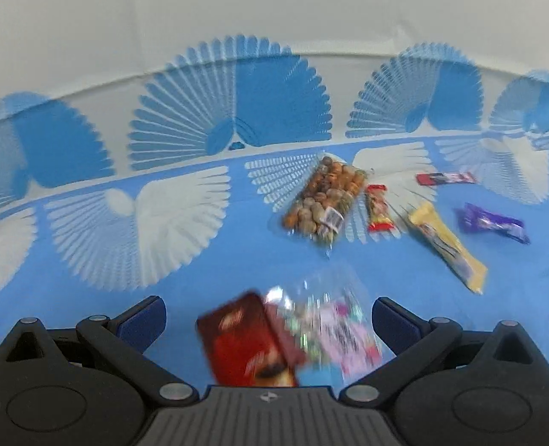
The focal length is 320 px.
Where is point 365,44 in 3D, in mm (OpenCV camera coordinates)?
(118, -232, 353)

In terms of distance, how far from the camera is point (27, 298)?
1.034 feet

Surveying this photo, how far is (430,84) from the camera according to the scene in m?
0.407

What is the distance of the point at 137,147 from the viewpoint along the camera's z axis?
1.233 ft

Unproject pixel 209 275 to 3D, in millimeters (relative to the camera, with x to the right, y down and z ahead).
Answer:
(-71, 57, 339)

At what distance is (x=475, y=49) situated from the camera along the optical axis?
0.374 m

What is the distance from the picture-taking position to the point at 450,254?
329mm

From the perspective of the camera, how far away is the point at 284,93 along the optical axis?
14.94 inches

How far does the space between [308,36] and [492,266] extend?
36.5 cm

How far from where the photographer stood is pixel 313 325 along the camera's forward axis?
289mm

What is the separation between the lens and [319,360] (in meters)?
0.265

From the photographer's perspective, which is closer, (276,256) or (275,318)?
(275,318)

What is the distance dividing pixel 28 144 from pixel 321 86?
1.315ft

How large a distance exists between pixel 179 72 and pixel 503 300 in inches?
18.59

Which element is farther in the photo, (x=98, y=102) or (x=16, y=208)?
(x=16, y=208)

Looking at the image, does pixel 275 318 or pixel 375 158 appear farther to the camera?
pixel 375 158

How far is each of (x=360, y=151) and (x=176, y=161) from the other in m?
0.259
